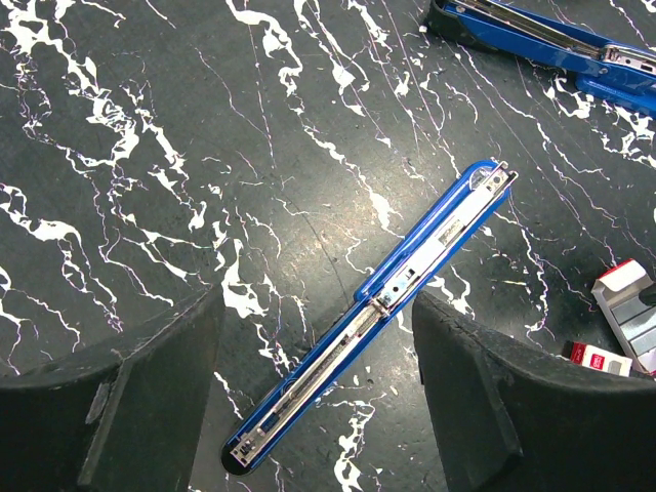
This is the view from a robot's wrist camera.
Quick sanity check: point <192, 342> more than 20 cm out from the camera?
Nope.
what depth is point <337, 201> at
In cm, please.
I'd estimate 30.4 cm.
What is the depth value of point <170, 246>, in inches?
Depth: 11.5 in.
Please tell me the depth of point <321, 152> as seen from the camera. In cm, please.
About 30.8 cm.
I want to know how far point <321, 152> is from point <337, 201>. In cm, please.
Straight line: 4.0 cm.
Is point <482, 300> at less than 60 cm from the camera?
Yep.
